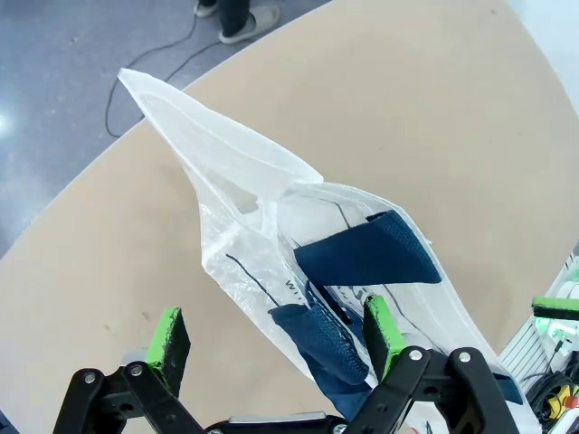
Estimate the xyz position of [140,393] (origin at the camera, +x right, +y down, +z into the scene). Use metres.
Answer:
(-0.043, 0.050, 0.080)

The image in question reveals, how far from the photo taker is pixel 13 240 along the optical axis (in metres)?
1.084

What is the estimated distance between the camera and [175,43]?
1.176m

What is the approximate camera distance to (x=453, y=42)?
402 mm

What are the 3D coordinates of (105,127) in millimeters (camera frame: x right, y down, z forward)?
(-740, -381, 1141)

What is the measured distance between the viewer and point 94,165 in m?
0.343

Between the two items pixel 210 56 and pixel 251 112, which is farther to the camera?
pixel 210 56

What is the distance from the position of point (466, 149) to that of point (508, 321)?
0.910 ft

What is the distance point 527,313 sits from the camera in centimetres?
42.7

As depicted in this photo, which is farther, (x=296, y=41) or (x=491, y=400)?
(x=296, y=41)

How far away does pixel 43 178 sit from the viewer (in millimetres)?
1106

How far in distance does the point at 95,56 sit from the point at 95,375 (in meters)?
1.518

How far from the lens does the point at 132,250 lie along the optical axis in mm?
350

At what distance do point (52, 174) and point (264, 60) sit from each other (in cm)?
121.4

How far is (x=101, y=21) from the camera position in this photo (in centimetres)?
112.8

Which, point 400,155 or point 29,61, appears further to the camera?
point 29,61

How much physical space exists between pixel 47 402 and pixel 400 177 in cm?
58.8
